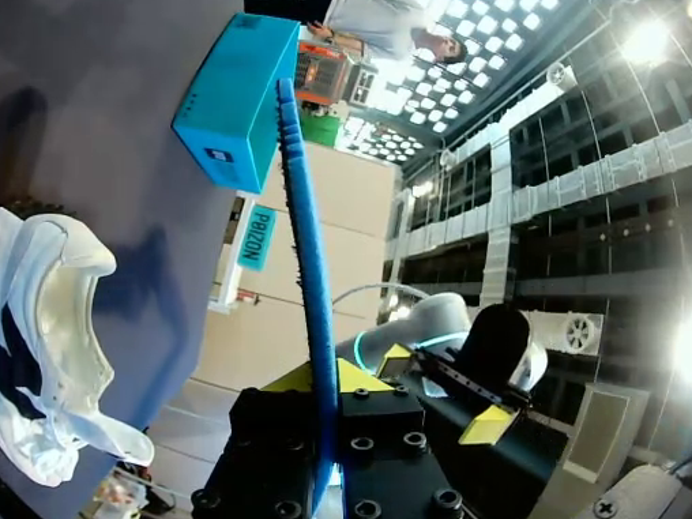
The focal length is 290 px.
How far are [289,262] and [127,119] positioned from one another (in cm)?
211.0

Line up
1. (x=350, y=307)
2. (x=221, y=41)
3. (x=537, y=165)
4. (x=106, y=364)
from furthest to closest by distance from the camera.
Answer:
(x=537, y=165) > (x=350, y=307) > (x=221, y=41) > (x=106, y=364)

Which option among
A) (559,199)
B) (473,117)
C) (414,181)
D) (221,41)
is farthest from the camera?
(414,181)

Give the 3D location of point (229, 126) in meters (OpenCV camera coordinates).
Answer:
(-0.183, -0.211, 0.394)

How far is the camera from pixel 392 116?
6.220 metres

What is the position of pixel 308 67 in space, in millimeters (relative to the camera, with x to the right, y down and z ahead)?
(-442, -2416, 3024)

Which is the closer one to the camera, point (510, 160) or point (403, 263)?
point (510, 160)

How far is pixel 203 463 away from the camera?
5.944 feet

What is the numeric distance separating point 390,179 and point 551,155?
142.65 inches

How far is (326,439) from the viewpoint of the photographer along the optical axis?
75 mm

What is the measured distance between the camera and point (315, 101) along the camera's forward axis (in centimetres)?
345.5

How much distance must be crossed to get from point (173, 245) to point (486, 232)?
18.086ft

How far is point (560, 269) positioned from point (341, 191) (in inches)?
153.16

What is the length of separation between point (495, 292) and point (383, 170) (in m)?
3.170

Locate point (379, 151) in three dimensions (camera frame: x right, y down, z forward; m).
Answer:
(0.893, -2.793, 7.114)

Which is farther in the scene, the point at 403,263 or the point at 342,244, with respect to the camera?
the point at 403,263

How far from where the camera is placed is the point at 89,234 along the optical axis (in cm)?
14.9

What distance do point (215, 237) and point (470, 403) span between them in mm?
888

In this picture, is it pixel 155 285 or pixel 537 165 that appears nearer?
pixel 155 285

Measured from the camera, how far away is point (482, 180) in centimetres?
561.7

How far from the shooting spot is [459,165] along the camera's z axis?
6296 millimetres

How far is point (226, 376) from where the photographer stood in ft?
6.563

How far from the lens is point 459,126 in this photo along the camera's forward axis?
6.306 m
